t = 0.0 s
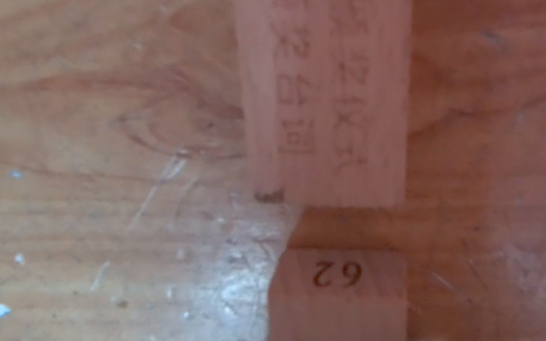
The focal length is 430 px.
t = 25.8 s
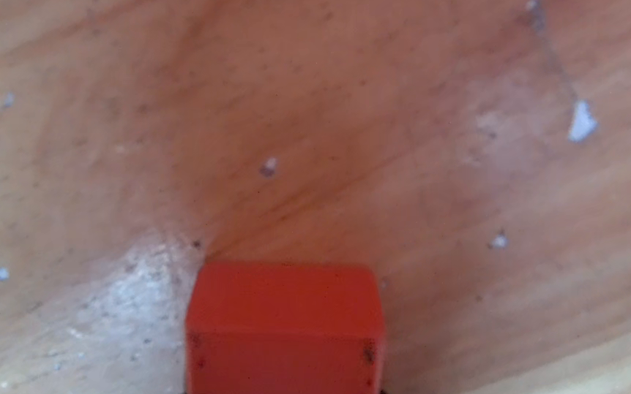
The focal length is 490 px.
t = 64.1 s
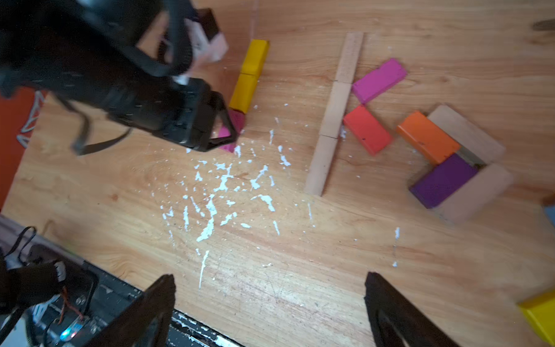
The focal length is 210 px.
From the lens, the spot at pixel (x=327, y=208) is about 0.280 metres away.
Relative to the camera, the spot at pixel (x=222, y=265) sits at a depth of 0.305 metres.
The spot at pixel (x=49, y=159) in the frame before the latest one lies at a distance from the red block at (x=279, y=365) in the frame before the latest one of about 0.048 metres.
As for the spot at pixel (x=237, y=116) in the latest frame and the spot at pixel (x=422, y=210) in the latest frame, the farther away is the spot at pixel (x=237, y=116) in the latest frame.
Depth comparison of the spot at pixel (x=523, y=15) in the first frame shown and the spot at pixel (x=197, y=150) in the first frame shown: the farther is the spot at pixel (x=197, y=150) in the first frame shown.
